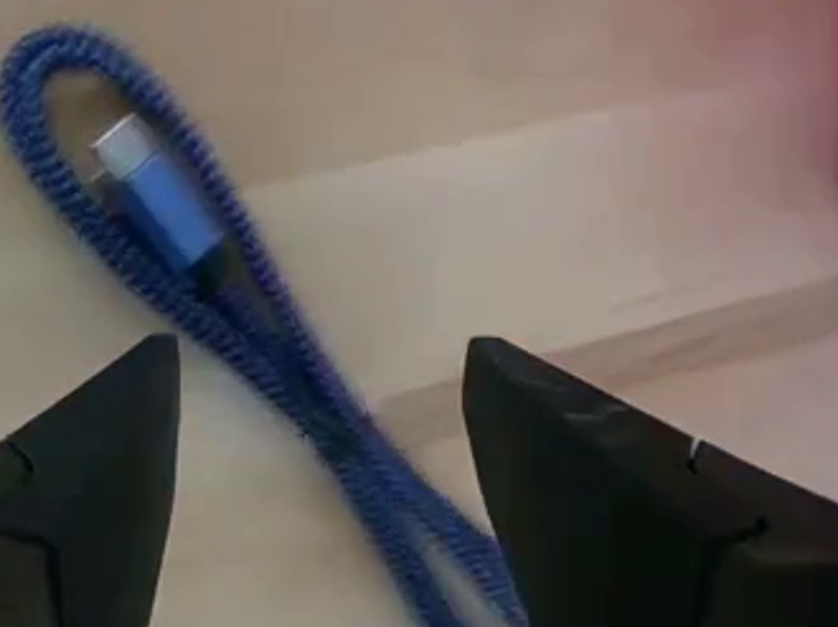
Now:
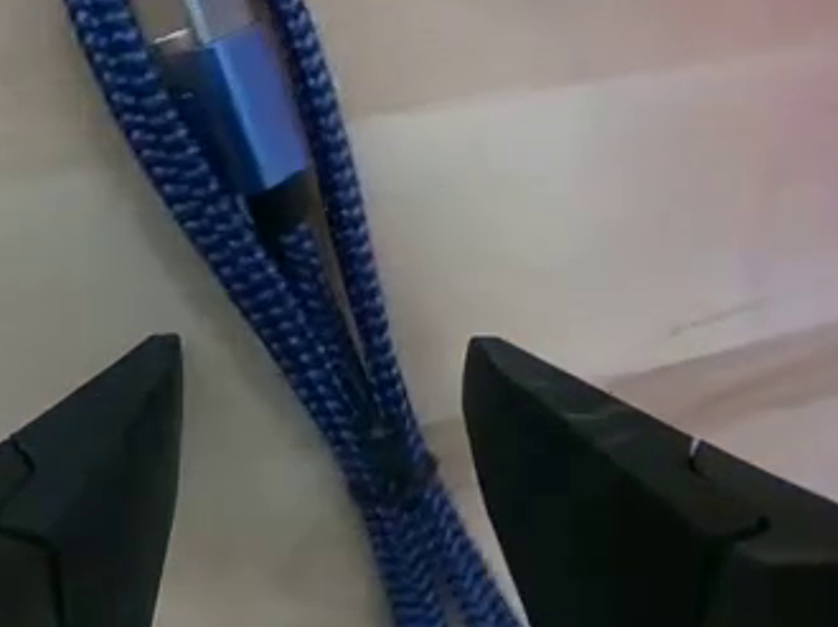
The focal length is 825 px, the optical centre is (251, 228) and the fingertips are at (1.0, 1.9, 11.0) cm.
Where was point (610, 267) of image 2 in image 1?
[546, 268]
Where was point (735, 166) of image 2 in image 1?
[641, 189]
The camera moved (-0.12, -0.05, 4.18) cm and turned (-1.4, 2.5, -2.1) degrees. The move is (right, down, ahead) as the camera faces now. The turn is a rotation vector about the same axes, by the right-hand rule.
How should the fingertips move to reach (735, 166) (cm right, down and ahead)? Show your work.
Match in image 1: (641, 189)
Lens distortion: small
With the camera's turn undone = (641, 189) rotated by (1.4, -2.5, 2.1) degrees = (600, 183)
Shift in x = 600 − 735 = -135 px
Pixels from centre = 600 − 251 = 349 px
Depth = (focal length × move right − pixels from centre × move ahead) / shift = (825 × (-0.12) − 349 × 4.18) / (-135) = (-99 − 1458.82) / (-135) = -1557.82 / (-135) = 11.5 cm
Right of the camera = (x − centre x) × depth / focal length = (735 − 251) × 11.5 / 825 = 6.7 cm
Down from the camera = (y − centre y) × depth / focal length = (166 − 228) × 11.5 / 825 = -0.9 cm
From the fingertips = (right, down, depth) − fingertips = (6.7, -0.9, 11.5) − (1.0, 1.9, 11.0) = (5.7, -2.8, 0.5) cm
Would closing now pinch that exact spot? no
